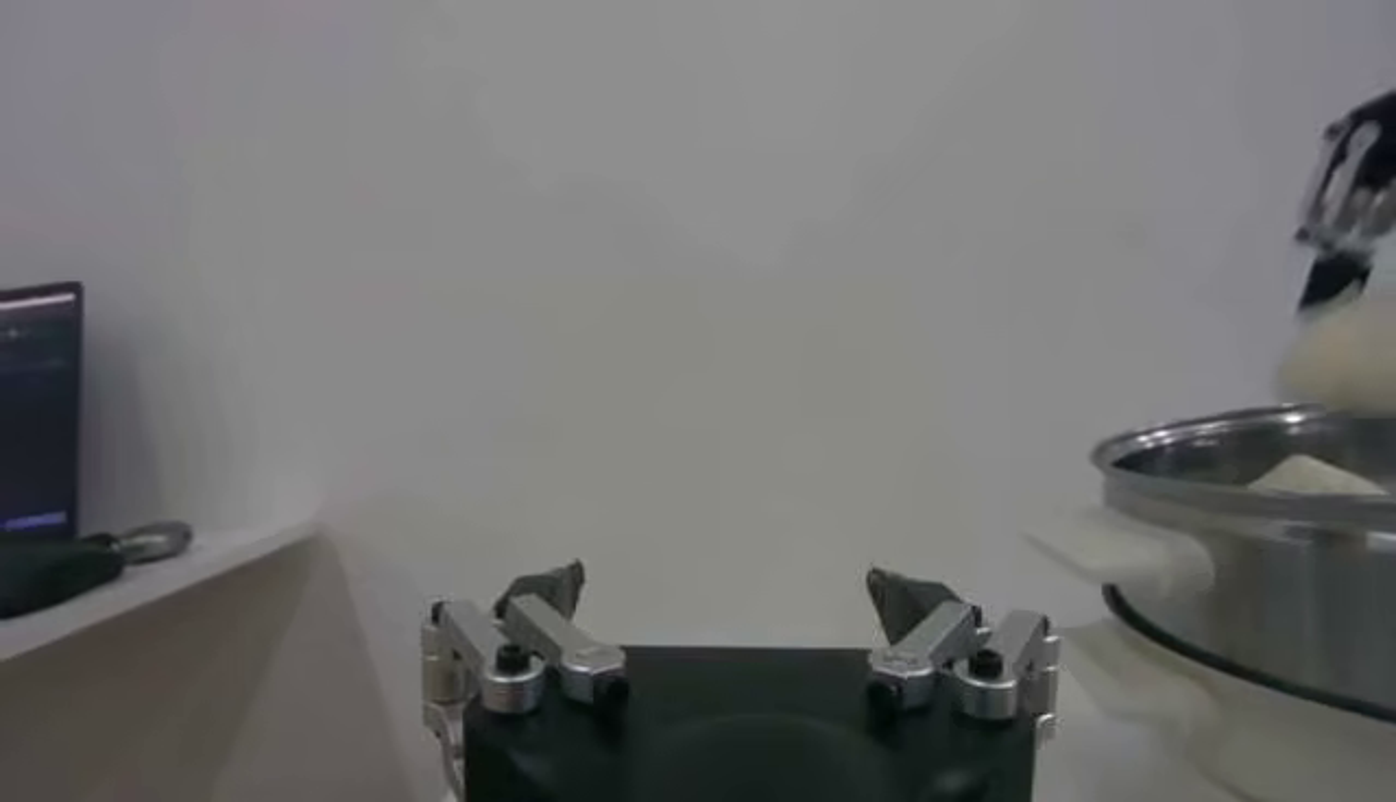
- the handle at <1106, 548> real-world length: 72 mm
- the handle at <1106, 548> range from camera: 297 mm
